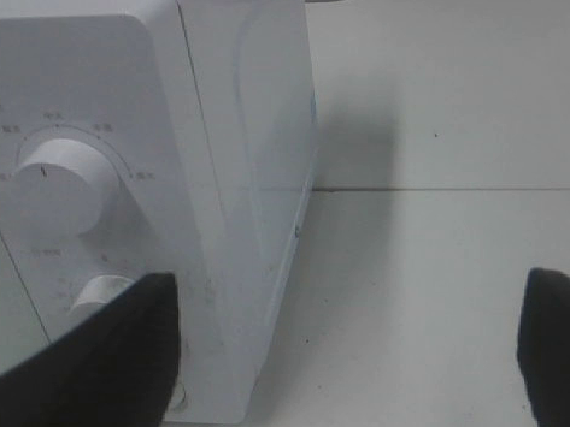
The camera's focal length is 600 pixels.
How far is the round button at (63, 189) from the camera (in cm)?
22.5
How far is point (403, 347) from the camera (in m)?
0.40
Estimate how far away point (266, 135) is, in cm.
37.9
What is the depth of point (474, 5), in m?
0.99
